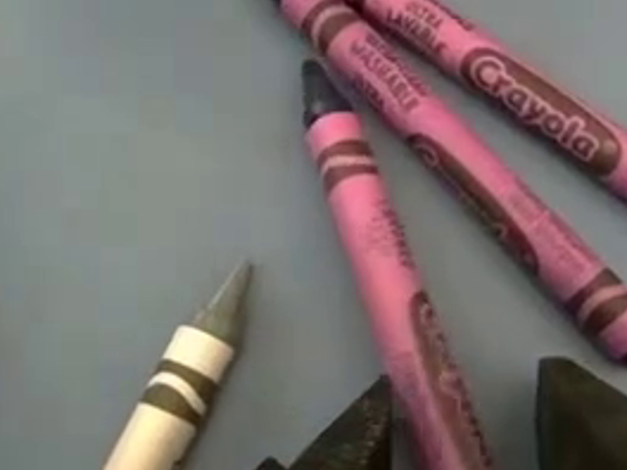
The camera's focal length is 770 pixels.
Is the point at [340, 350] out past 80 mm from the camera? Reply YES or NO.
YES
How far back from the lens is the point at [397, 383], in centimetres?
9.9 cm
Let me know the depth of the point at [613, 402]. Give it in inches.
3.4 in
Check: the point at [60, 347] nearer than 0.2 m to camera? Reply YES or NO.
YES
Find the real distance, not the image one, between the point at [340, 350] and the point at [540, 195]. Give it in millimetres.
40 mm
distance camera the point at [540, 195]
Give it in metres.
0.119 m
